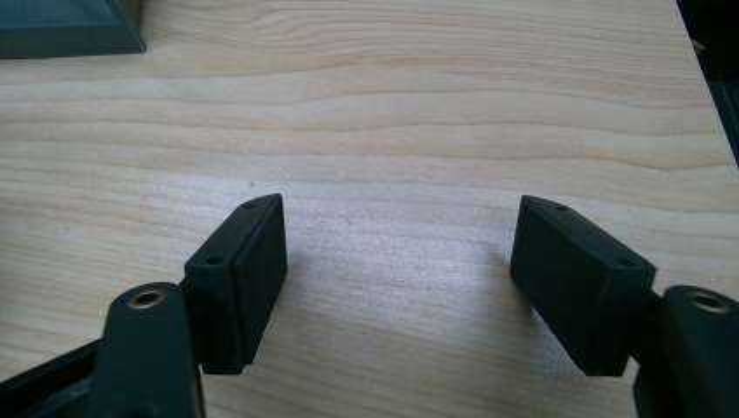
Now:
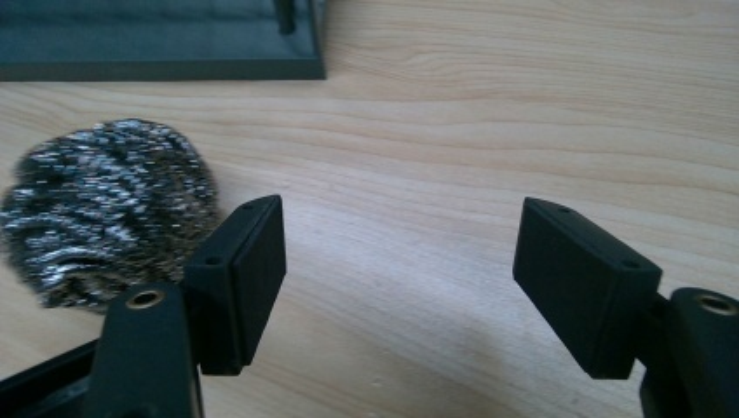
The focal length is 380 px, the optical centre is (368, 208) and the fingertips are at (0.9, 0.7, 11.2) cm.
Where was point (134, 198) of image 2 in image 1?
out of view
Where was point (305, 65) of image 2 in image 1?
[109, 33]
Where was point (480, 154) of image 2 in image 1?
[341, 137]
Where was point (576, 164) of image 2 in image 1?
[455, 141]
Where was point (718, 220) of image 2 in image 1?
[610, 195]
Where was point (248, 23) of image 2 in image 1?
out of view
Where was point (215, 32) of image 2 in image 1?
out of view
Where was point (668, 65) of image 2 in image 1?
[552, 15]
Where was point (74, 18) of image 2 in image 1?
out of view
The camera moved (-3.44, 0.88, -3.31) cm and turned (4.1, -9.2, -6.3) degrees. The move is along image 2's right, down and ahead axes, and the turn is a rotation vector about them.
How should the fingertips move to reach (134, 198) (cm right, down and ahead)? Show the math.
In image 1: out of view, so can't triangulate
Depth ≈ 10.6 cm
Right of the camera = (x - centre x) * depth / focal length = (134 - 368) * 10.6 / 380 = -6.5 cm
Down from the camera = (y - centre y) * depth / focal length = (198 - 208) * 10.6 / 380 = -0.3 cm
From the fingertips = (right, down, depth) - fingertips = (-6.5, -0.3, 10.6) - (0.9, 0.7, 11.2) = (-7.4, -1.0, -0.6) cm
Would closing now pinch that exact spot? no
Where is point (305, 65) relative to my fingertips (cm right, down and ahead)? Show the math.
In image 1: (109, 33)
Lens distortion: small
Without the rotation = (109, 33) rotated by (-4.1, 9.2, 6.3) degrees = (212, 57)
Disparity in x = 212 - 305 = -93 px
Pixels from centre = 212 - 368 = -156 px
Depth = (focal length * move right - pixels from centre * move ahead) / disparity = (380 * (-3.44) - (-156) * (-3.31)) / (-93) = (-1307.2 - 516.36) / (-93) = -1823.56 / (-93) = 19.6 cm
Right of the camera = (x - centre x) * depth / focal length = (305 - 368) * 19.6 / 380 = -3.2 cm
Down from the camera = (y - centre y) * depth / focal length = (65 - 208) * 19.6 / 380 = -7.4 cm
From the fingertips = (right, down, depth) - fingertips = (-3.2, -7.4, 19.6) - (0.9, 0.7, 11.2) = (-4.1, -8.1, 8.4) cm
Would closing now pinch that exact spot? no
